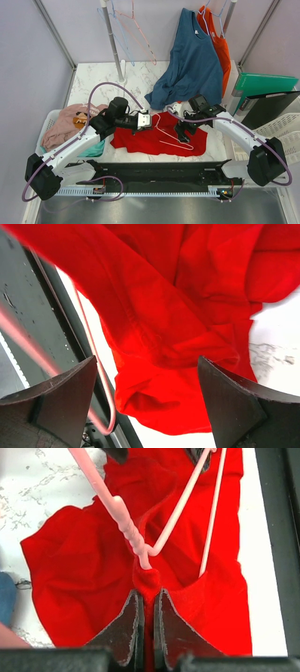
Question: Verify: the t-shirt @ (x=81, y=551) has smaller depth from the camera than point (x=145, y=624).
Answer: no

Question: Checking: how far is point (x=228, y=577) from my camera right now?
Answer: 30.6 centimeters

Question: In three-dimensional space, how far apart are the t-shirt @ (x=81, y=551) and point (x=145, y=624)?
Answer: 22.6 centimeters

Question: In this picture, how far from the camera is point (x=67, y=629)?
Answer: 32.8 centimeters

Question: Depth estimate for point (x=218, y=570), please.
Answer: 30.9 centimeters

